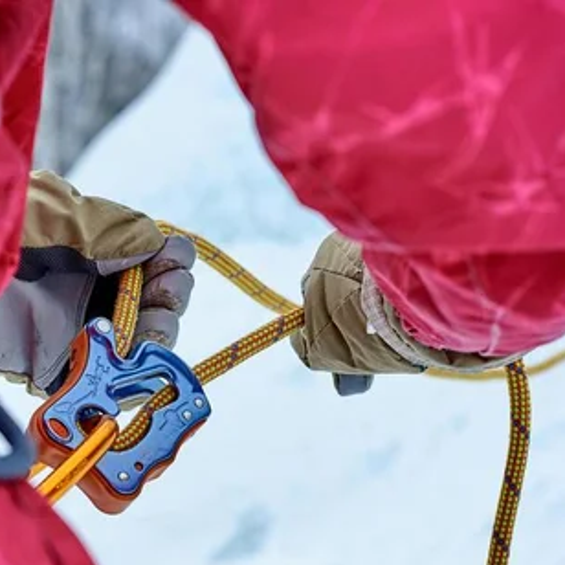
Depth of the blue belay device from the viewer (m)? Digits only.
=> 0.773
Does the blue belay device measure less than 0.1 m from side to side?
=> yes
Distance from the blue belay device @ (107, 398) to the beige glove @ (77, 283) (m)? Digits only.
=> 0.087
